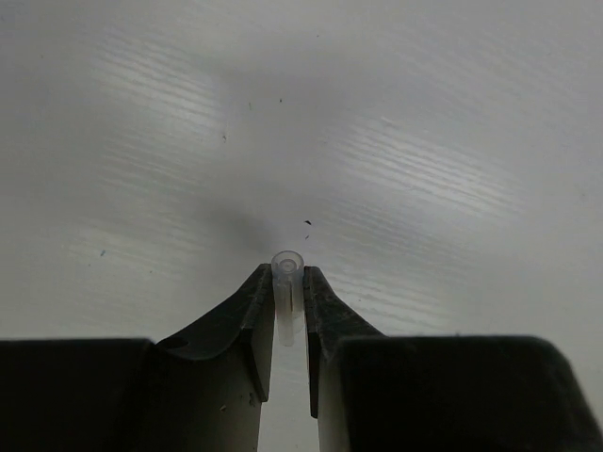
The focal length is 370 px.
**Compared with the surface at (x=324, y=298), is the surface at (x=187, y=137) farther from the camera?
Options: Yes | No**
Yes

**Which lies at the greater depth: the surface at (x=249, y=22) or the surface at (x=93, y=323)?
Options: the surface at (x=93, y=323) | the surface at (x=249, y=22)**
the surface at (x=93, y=323)

**What's the distance between the surface at (x=187, y=137) and the surface at (x=375, y=55)?
Options: 9 centimeters | 4 centimeters | 2 centimeters**
9 centimeters

**the depth at the surface at (x=157, y=258)?
Options: 8 centimeters | 17 centimeters | 36 centimeters**
17 centimeters

